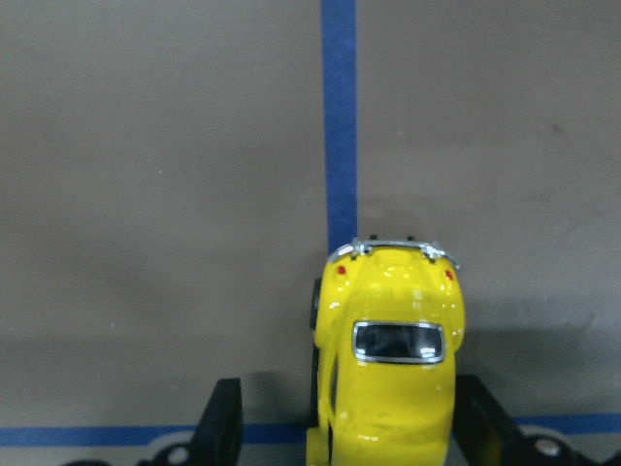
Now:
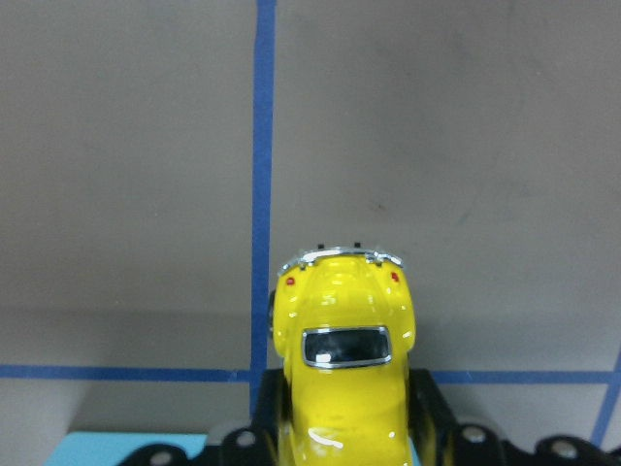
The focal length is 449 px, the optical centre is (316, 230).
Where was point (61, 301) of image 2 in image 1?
[28, 327]
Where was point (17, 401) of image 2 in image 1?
out of view
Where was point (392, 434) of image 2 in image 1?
moved
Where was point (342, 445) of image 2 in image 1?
moved
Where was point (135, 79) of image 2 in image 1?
out of view
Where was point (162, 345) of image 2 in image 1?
[191, 388]
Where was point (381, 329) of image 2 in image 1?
moved
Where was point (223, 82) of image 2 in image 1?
out of view
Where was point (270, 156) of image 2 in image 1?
[353, 47]
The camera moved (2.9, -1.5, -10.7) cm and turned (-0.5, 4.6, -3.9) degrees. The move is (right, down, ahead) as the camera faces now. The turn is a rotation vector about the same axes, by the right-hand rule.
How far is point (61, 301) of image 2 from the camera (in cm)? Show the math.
Same point in image 1: (28, 327)
Lens distortion: small
Without the rotation = (28, 327) rotated by (0.5, -4.6, 3.9) degrees = (-31, 306)
Disparity in x = -31 - 61 = -92 px
Pixels from centre = -31 - 316 = -347 px
Depth = (focal length * move right - pixels from centre * move ahead) / disparity = (449 * 2.9 - (-347) * (-10.7)) / (-92) = (1302.1 - 3712.9) / (-92) = -2410.8 / (-92) = 26.2 cm
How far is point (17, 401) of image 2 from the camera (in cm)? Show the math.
Same point in image 1: out of view, so can't triangulate
Depth ≈ 28.2 cm
